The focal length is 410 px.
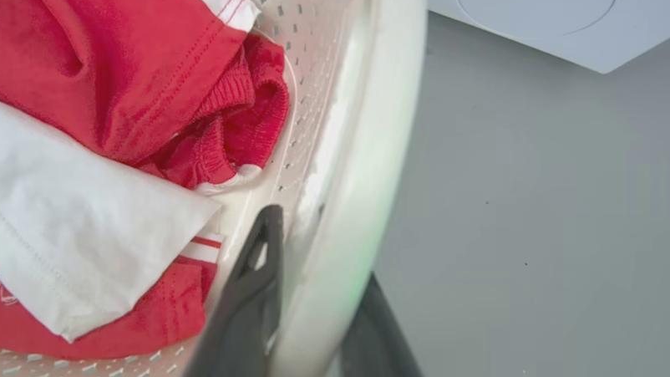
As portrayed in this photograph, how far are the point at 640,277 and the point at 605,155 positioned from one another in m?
0.12

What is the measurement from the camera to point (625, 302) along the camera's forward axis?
393mm

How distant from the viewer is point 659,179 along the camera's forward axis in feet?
1.38

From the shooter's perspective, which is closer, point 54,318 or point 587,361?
point 54,318

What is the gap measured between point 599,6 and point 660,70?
17.0 centimetres

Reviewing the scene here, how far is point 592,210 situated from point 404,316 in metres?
0.21

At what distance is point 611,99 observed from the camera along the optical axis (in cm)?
43.3

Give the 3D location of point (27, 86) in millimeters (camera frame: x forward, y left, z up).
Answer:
(169, 137, 46)

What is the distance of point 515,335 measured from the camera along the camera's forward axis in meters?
0.38

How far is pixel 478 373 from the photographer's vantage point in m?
0.36

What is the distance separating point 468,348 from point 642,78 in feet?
1.07

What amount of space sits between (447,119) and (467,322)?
0.19 meters

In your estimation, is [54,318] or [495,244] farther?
[495,244]

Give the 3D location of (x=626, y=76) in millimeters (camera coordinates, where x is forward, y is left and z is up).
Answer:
(441, -294, 113)

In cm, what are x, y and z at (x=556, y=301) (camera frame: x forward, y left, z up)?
(38.6, -19.7, -10.1)

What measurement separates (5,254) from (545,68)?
0.47 metres

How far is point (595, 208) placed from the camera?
40.8 centimetres

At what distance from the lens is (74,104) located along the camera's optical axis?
0.17m

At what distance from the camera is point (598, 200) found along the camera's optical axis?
410mm

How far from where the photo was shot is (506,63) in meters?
0.43
